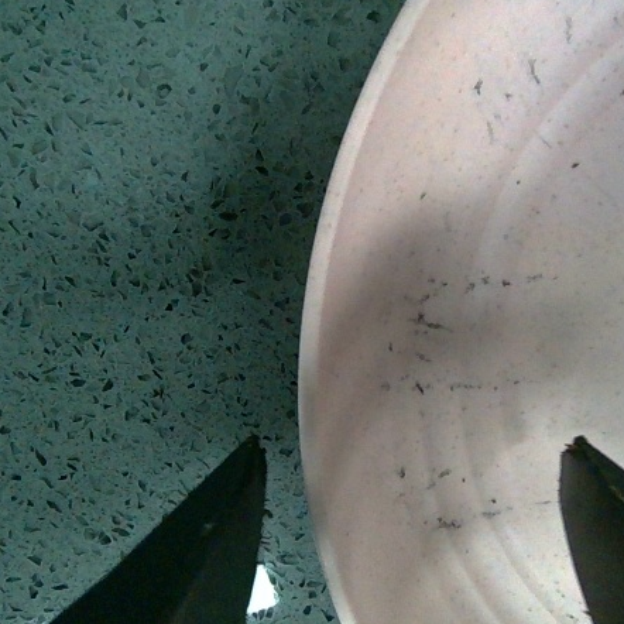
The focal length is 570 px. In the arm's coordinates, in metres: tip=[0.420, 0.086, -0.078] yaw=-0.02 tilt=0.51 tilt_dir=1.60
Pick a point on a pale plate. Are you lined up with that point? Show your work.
Pale plate: at (562, 252)
Spot straight below the gripper: (405, 446)
Offset right in the image ≈ 0.029 m
Offset up in the image ≈ 0.039 m
Image right, in the arm's axes = (cos(yaw), sin(yaw)) = (cos(-0.02), sin(-0.02)) = (1.000, -0.020)
Image up, in the arm's axes = (-sin(yaw), cos(yaw)) = (0.020, 1.000)
Move = offset right * image right + offset up * image up = 0.029 * (1.000, -0.020) + 0.039 * (0.020, 1.000) = (0.030, 0.038) m
New position = tip + move = (0.420, 0.086) + (0.030, 0.038) = (0.450, 0.124) m
Distance to move = sqrt(0.030^2 + 0.038^2) = 0.048 m
Lined up (within 0.02 m)? 0.048 >= 0.02, so no
